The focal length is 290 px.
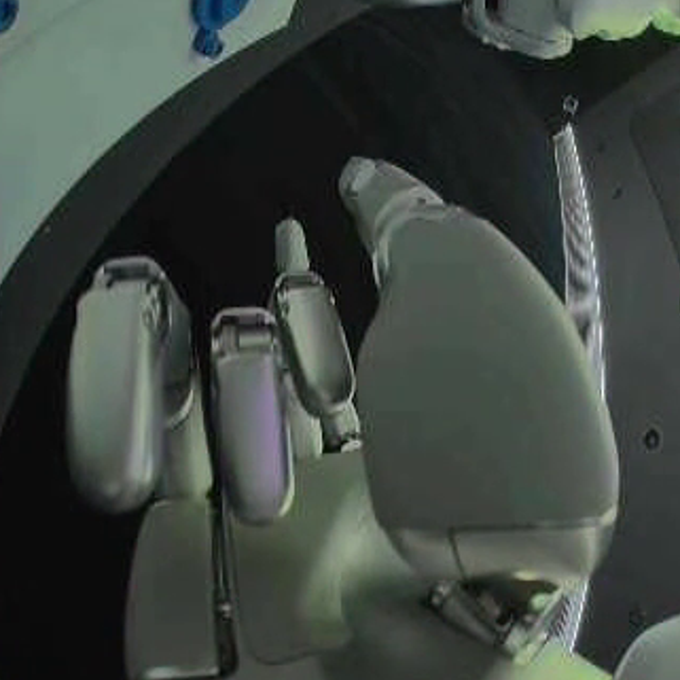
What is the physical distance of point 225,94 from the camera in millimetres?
292

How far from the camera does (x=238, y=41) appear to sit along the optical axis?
21.9 cm

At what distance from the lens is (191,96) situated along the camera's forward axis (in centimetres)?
23.1

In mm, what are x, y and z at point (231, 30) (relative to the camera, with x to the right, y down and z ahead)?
(-112, -231, 197)

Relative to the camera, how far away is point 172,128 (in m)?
0.24

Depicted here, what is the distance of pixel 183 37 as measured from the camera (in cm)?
15.2

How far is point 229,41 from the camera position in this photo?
20.7 cm

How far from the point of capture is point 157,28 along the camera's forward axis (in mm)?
126

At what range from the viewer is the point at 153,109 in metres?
0.20

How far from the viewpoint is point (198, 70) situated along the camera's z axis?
0.20 meters
